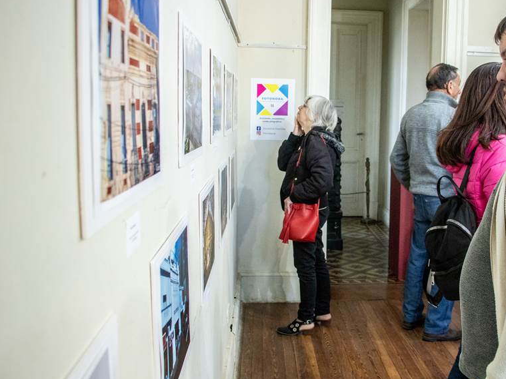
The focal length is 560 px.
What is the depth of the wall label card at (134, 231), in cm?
86.0
